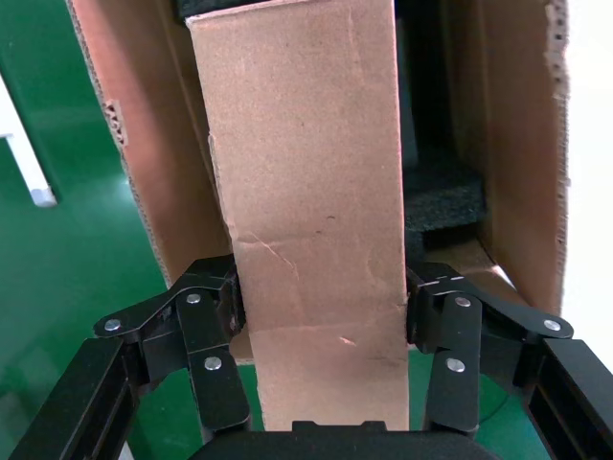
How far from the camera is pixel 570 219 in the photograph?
1.013 ft

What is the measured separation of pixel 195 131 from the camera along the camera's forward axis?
1.414 ft

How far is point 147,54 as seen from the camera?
355 mm

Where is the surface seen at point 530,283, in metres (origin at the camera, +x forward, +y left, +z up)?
(0.379, -0.198, -0.047)

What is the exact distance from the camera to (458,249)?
490 millimetres

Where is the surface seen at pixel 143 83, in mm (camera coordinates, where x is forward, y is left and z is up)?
(337, 135, 121)

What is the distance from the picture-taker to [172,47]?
1.337ft

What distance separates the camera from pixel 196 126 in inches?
17.03

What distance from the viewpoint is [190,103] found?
42.4 cm

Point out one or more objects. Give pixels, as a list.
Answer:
- small box [317,192]
- large box [527,144]

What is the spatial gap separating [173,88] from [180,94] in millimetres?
15

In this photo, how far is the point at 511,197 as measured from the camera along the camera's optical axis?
0.388 m
